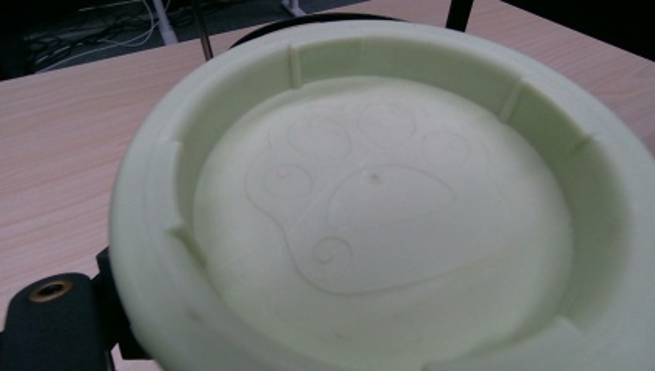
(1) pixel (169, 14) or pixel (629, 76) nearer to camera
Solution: pixel (629, 76)
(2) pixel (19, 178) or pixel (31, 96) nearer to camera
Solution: pixel (19, 178)
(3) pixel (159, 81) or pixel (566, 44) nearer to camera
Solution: pixel (159, 81)
